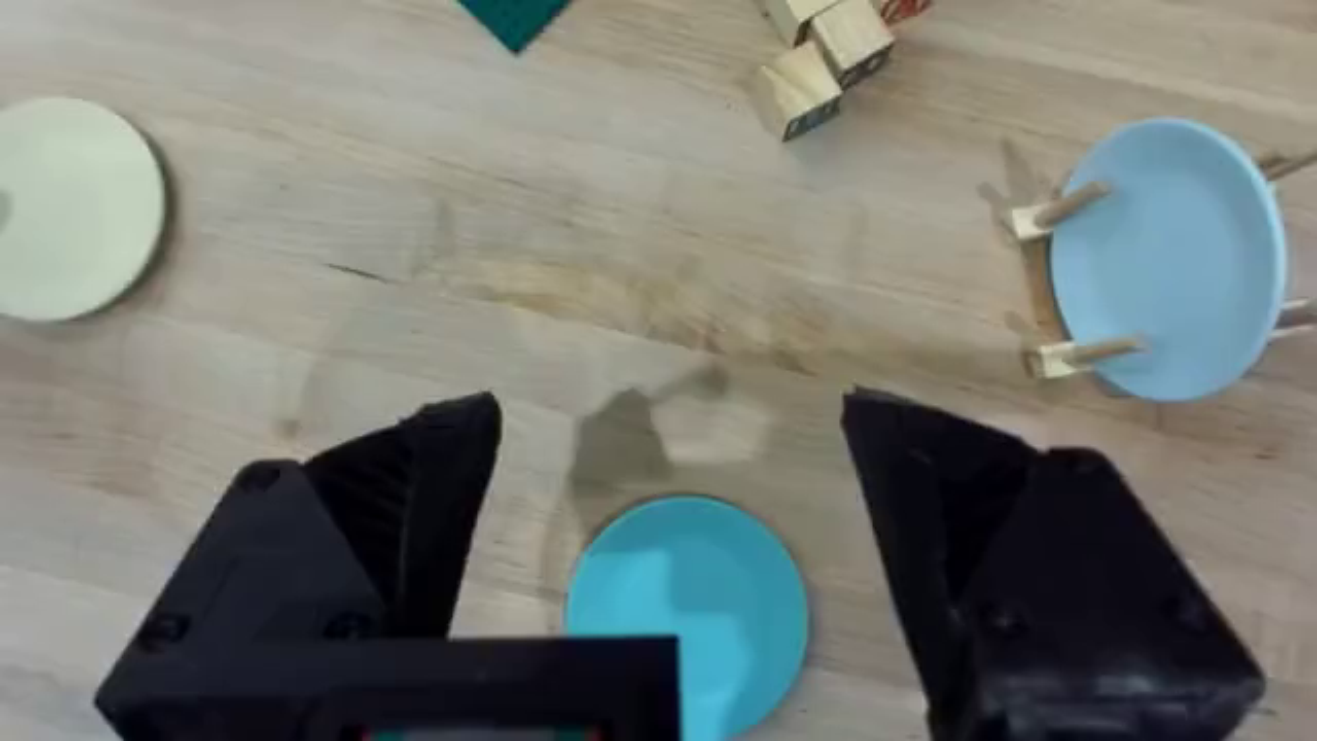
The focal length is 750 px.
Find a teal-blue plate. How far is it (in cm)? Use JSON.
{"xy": [684, 600], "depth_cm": 36.0}
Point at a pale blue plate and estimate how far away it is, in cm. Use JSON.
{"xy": [1163, 256], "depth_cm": 30.3}
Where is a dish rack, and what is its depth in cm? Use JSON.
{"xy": [1060, 206], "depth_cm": 33.7}
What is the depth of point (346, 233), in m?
0.384
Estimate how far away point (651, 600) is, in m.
0.360
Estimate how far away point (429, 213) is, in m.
0.384
